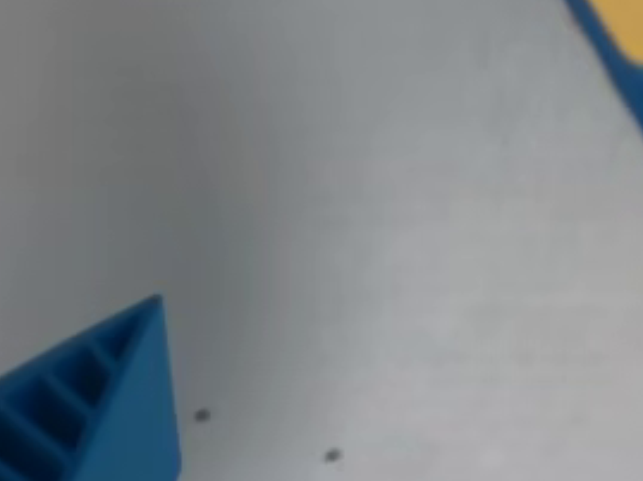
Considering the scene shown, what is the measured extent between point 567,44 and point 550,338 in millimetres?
76

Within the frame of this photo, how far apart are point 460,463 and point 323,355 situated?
0.155 ft

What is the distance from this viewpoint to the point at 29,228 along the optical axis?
365 millimetres

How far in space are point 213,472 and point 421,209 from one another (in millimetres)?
93

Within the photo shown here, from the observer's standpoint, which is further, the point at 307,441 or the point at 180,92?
the point at 307,441

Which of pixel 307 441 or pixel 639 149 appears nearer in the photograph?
pixel 639 149

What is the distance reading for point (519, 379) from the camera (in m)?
0.368

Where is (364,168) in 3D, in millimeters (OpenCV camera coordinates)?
(10, -17, 351)

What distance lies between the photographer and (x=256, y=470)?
385mm

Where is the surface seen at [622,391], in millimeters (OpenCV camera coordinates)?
(78, 39, 367)

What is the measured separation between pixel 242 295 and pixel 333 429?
0.145 feet

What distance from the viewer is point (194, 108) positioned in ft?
1.146

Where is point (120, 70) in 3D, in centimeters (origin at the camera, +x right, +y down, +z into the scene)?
(-4.6, -3.9, 34.7)

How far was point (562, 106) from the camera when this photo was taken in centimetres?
34.1

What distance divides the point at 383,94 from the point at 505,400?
0.087 meters

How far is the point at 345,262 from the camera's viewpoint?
36.1cm

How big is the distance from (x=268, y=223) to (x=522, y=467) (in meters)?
0.094

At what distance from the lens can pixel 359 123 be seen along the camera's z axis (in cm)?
34.7

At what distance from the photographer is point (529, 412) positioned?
37.2 centimetres

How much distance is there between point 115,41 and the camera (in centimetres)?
34.5
